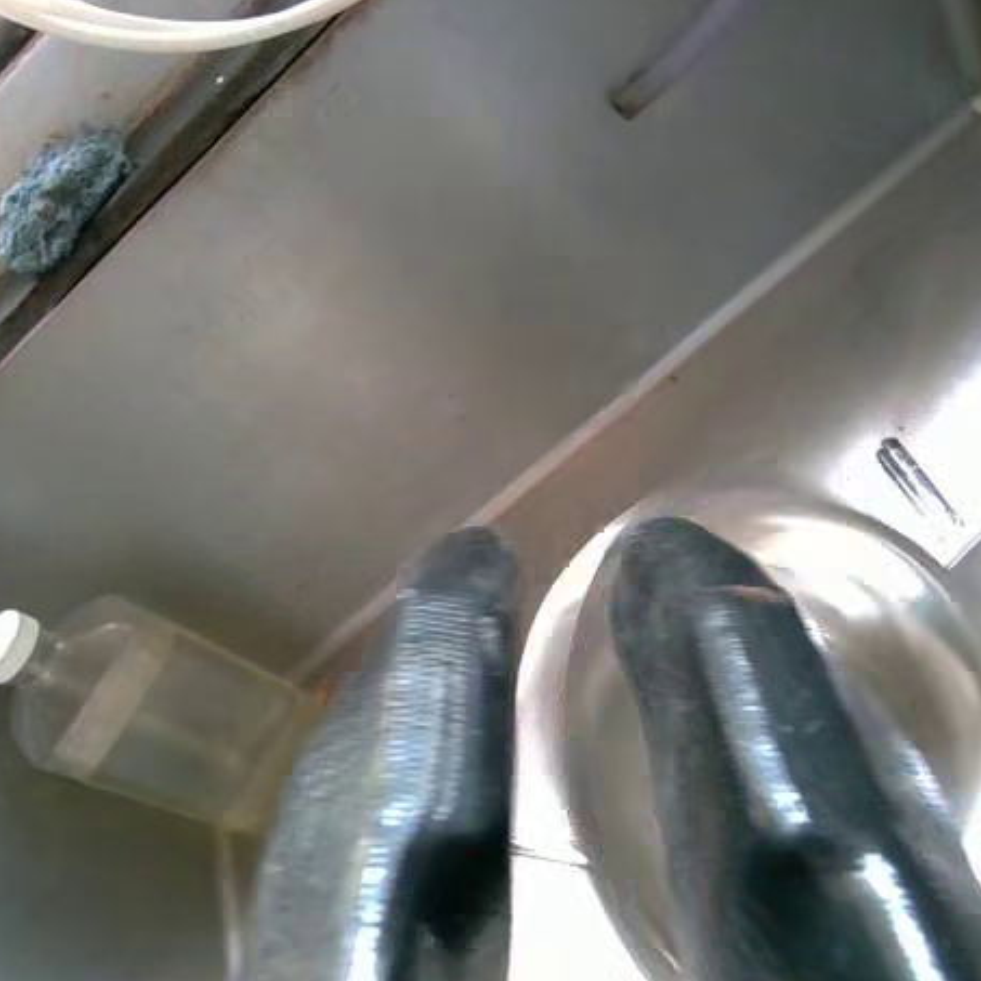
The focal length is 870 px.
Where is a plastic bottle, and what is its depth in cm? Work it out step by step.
Pixel: (137, 709)
Edge pixels: (99, 785), (155, 616)
Size in the image = sqrt((155 - 99)^2 + (785 - 616)^2) = 178 px
Real size ≈ 7.7 cm
Distance = focal length * real size / size in the image = 870 * 7.7 / 178 = 37.6 cm
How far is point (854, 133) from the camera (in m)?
0.387
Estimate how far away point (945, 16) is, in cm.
36.8
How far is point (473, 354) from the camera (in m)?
0.396
